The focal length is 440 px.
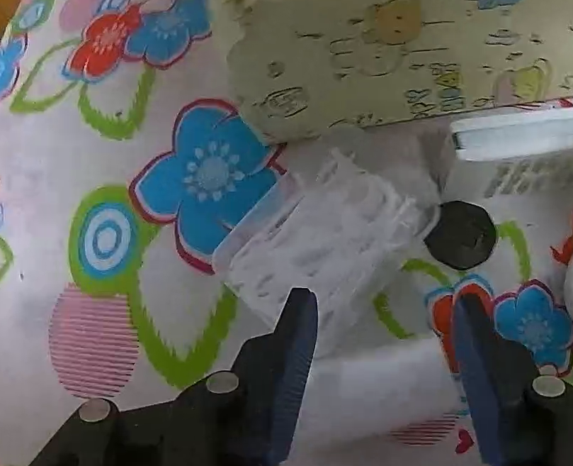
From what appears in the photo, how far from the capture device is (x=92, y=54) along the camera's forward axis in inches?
10.49

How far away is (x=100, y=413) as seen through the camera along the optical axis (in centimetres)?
7.3

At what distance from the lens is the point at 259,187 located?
20.9 centimetres

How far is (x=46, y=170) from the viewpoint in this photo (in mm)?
237

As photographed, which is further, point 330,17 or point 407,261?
point 407,261

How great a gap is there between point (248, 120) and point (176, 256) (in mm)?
72

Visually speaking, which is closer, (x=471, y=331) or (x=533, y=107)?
(x=471, y=331)

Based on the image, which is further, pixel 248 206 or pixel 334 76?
pixel 248 206

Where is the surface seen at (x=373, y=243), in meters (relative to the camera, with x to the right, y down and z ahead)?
(0.034, 0.004, 0.169)

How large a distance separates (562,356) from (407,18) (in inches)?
6.06

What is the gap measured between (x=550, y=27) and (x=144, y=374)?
0.765 feet

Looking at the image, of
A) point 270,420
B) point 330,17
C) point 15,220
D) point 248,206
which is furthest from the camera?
point 15,220

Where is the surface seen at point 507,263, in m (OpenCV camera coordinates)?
(0.097, 0.015, 0.176)

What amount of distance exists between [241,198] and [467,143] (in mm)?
107

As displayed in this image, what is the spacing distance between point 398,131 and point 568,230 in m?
0.098

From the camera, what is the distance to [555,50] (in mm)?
153

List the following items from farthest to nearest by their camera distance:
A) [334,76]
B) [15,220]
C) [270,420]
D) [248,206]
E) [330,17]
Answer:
[15,220], [248,206], [334,76], [330,17], [270,420]

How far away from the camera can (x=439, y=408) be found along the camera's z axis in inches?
6.21

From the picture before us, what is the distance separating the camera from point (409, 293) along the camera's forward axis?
0.180 m

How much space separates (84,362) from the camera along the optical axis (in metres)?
0.194

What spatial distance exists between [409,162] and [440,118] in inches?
1.23

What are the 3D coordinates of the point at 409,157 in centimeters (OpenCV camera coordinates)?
(5.8, -3.6, 20.0)

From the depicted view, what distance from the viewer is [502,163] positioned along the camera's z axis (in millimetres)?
155
